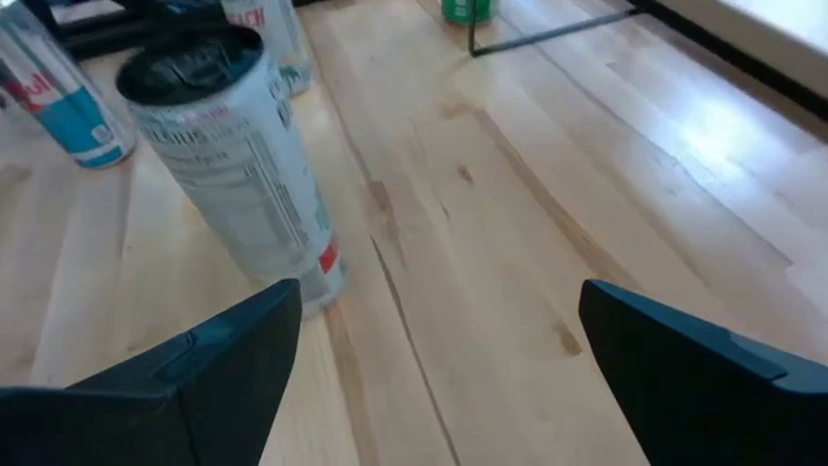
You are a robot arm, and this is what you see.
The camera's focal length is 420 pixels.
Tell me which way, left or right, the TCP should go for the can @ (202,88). I'm going with left.
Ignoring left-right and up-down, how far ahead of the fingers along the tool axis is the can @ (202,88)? Roughly 5.9 centimetres.
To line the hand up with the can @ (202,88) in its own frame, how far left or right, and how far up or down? Move 8.4 centimetres to the left and 5.1 centimetres up.
